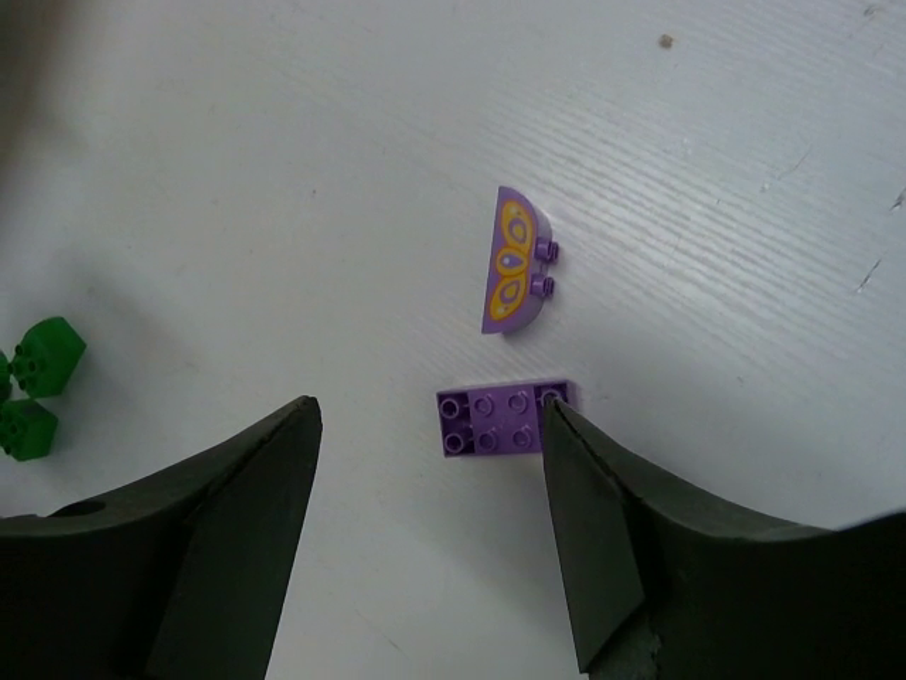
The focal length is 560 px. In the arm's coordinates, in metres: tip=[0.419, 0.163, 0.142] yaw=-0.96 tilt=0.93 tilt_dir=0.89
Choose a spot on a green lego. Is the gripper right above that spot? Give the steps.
Green lego: at (51, 347)
Going straight down, the gripper lands at: (523, 384)
Error right in the image ≈ -0.323 m
Error up in the image ≈ 0.013 m
Image right, in the arm's axes = (cos(yaw), sin(yaw)) = (cos(-0.96), sin(-0.96)) = (0.574, -0.819)
Image up, in the arm's axes = (-sin(yaw), cos(yaw)) = (0.819, 0.574)
Move = error right · image right + error up · image up = -0.323 · (0.574, -0.819) + 0.013 · (0.819, 0.574) = (-0.175, 0.272) m
New position = tip + move = (0.419, 0.163) + (-0.175, 0.272) = (0.244, 0.435) m
Distance to move = √((-0.175)² + 0.272²) = 0.323 m
Lined up (within 0.02 m)? 0.323 ≥ 0.02, so no
